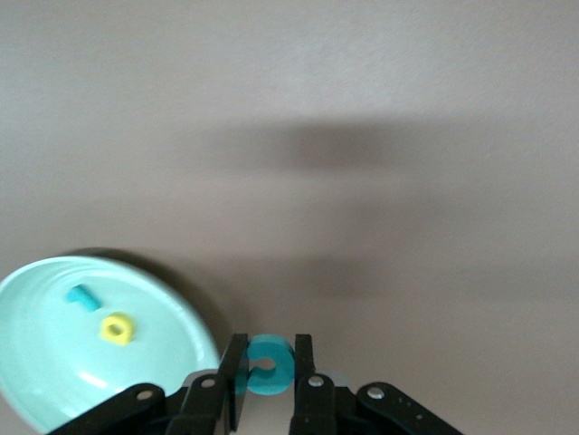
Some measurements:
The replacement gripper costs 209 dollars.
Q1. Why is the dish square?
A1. It isn't; it's round.

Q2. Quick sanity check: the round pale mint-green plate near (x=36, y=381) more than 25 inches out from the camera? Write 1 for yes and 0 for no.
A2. 0

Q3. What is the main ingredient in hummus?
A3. Chickpeas

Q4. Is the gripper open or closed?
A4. Partly open, around an object

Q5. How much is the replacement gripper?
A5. The replacement gripper costs 209 dollars.

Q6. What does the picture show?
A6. A black gripper holds a curved teal piece near a pale mint-green dish with a small yellow piece and a small blue piece in it, on a plain light surface.

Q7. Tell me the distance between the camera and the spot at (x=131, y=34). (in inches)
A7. 8.7

